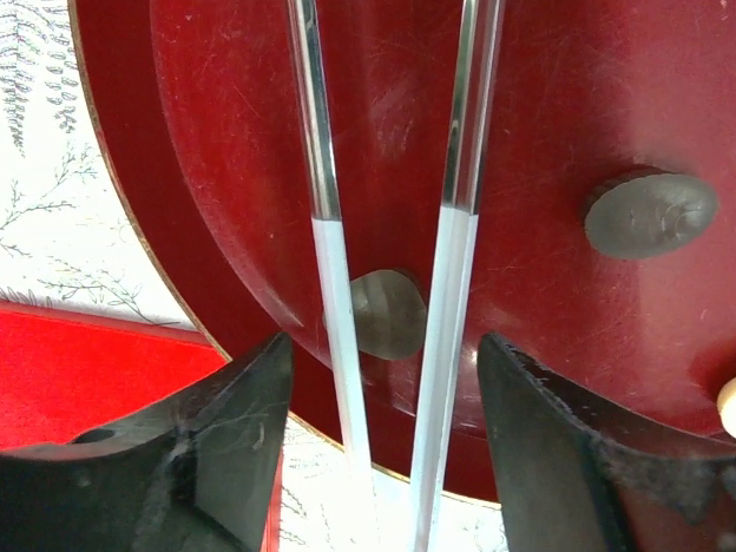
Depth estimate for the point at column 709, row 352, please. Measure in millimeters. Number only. 168
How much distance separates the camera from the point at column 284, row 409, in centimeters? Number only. 13.6
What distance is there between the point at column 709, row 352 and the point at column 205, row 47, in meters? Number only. 0.197
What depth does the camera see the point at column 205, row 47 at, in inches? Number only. 6.6
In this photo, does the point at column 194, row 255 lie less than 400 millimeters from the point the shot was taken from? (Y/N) Y
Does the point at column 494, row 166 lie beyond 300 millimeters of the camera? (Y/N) N
